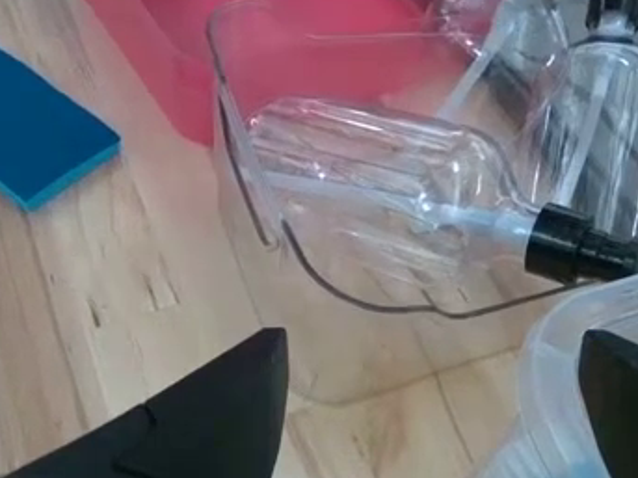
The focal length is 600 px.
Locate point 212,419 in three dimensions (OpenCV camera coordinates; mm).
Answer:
(-12, 21, 72)

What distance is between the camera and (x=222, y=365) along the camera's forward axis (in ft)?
0.296

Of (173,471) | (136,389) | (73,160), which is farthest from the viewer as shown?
(73,160)

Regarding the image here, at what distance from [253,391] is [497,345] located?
0.265m

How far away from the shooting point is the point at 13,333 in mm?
277

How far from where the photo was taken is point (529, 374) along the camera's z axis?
0.137 meters

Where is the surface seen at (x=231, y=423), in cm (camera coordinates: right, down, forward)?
(-1.1, 2.4, 7.8)

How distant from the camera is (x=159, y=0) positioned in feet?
1.491

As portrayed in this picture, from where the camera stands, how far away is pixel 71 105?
348mm

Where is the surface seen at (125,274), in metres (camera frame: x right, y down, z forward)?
(-0.094, 0.017, 0.305)

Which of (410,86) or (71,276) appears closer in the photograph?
(71,276)

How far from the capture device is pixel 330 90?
15.18 inches

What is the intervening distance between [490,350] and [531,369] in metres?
0.192

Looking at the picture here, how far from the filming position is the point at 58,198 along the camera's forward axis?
32.4cm

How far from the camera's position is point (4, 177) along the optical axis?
1.029 ft

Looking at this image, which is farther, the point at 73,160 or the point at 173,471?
the point at 73,160

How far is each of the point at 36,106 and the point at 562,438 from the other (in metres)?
0.318

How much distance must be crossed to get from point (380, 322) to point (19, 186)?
193mm

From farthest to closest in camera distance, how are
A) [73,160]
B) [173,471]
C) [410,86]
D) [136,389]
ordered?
[410,86] → [73,160] → [136,389] → [173,471]

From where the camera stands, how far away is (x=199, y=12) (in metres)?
0.453

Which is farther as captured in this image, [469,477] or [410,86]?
[410,86]

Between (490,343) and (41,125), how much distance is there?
0.268 m

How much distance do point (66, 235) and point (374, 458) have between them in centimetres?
18.6
